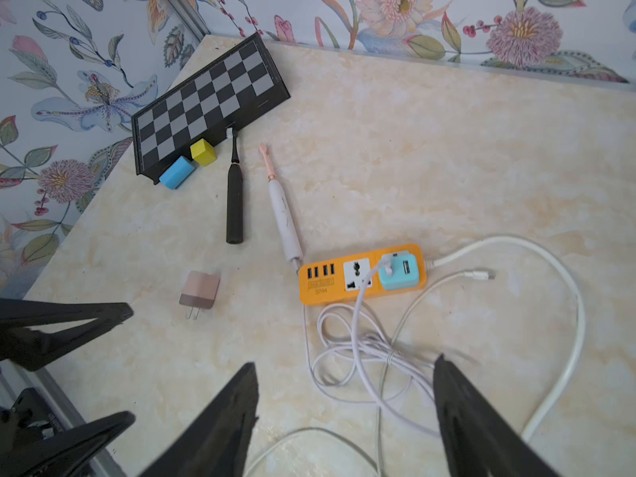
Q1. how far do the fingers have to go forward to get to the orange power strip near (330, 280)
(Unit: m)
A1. 0.209

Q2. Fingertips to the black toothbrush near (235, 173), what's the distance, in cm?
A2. 42.6

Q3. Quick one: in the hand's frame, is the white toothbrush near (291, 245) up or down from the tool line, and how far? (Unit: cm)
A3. 9.9 down

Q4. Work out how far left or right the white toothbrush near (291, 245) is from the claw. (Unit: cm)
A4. 8.2 left

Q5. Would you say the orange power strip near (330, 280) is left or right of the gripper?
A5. left

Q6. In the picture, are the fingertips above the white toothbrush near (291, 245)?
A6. no

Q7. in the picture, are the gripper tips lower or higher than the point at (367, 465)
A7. higher

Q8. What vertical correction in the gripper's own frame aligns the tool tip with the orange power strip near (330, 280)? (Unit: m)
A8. 0.115 down

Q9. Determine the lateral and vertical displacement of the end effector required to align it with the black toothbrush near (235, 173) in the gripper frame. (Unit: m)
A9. 0.193 left, then 0.035 down

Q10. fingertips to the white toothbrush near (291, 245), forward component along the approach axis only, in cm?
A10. 26.2

